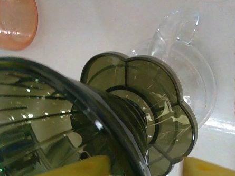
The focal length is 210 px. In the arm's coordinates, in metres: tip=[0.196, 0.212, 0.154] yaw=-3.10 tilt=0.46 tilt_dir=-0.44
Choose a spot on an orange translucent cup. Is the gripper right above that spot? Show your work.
Orange translucent cup: pixel (3, 15)
Where the gripper would land: (173, 127)
Offset right in the picture ≈ -0.288 m
Offset up in the picture ≈ 0.087 m
Picture right, in the arm's axes = (cos(yaw), sin(yaw)) = (cos(-3.10), sin(-3.10)) = (-0.999, -0.042)
Picture up, in the arm's axes = (-sin(yaw), cos(yaw)) = (0.042, -0.999)
Move = offset right × picture right + offset up × picture up = -0.288 × (-0.999, -0.042) + 0.087 × (0.042, -0.999) = (0.291, -0.075) m
New position = tip + move = (0.196, 0.212) + (0.291, -0.075) = (0.487, 0.137) m
Length of the move = √(0.291² + (-0.075)²) = 0.301 m
Lined up (within 0.02 m)? 0.301 ≥ 0.02, so no
